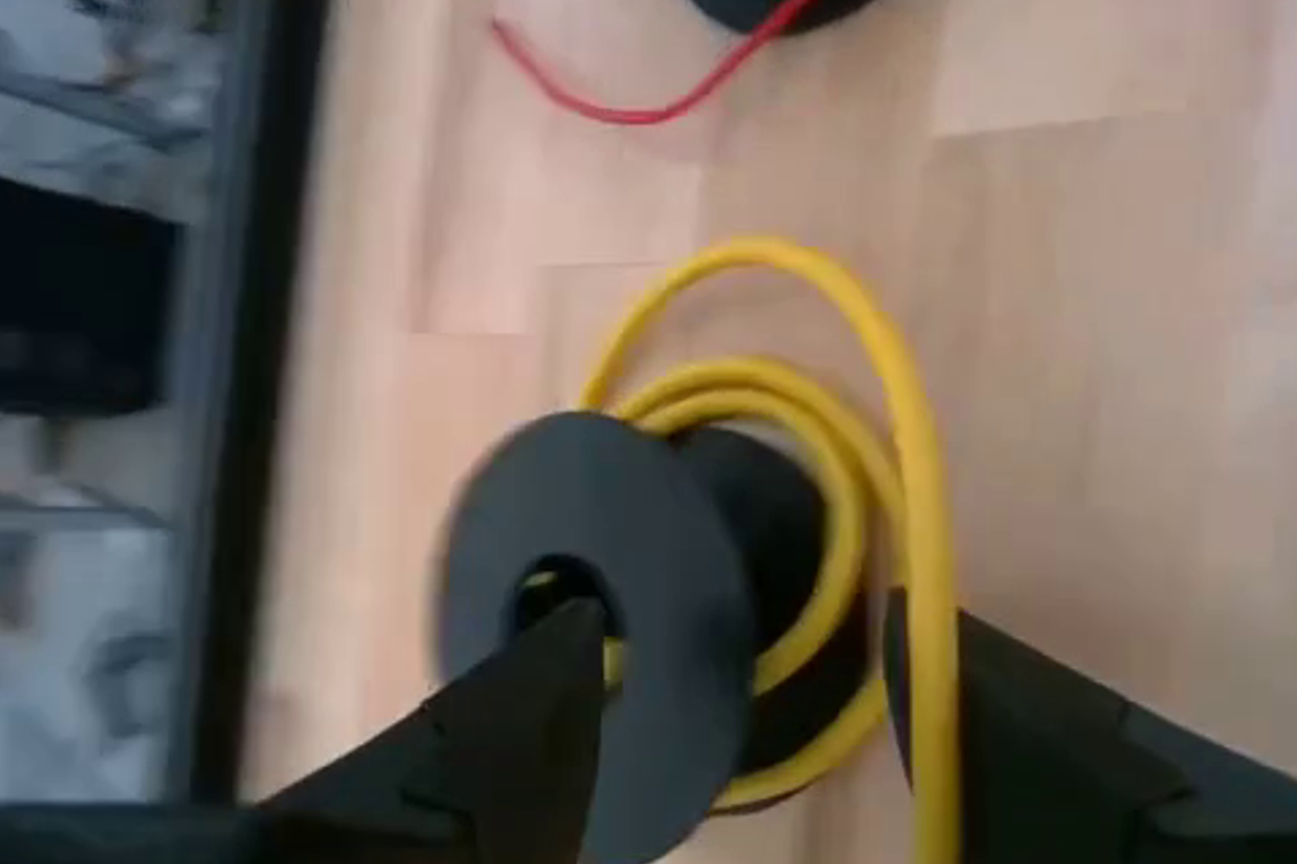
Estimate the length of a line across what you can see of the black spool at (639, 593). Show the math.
Real size ≈ 6.6 cm
Edge pixels: (521, 432), (765, 766)
Size in the image = sqrt((765 - 521)^2 + (766 - 432)^2) = 414 px
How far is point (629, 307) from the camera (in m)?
0.168
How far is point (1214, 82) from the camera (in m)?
0.110
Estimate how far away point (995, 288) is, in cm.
12.6
